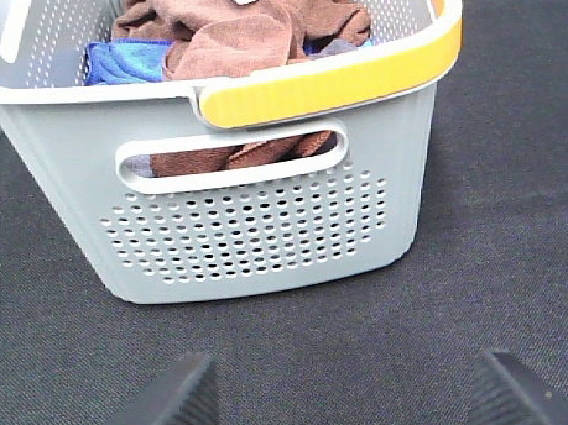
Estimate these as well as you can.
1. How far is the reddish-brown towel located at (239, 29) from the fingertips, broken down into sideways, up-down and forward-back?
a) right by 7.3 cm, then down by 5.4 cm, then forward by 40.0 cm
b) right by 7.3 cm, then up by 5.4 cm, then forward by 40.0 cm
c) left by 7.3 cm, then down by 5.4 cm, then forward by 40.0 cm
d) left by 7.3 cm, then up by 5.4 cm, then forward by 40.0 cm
d
